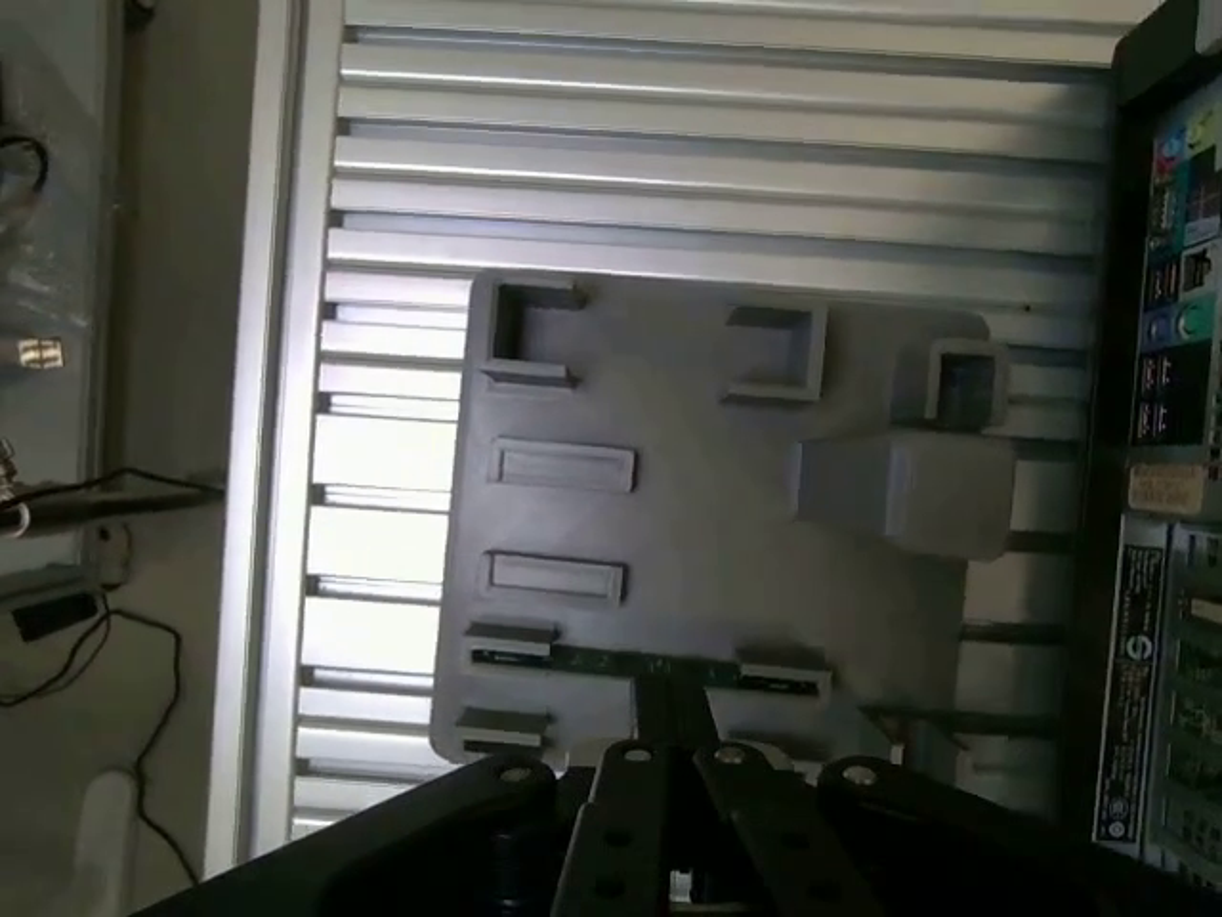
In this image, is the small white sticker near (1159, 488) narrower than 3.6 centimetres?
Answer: yes
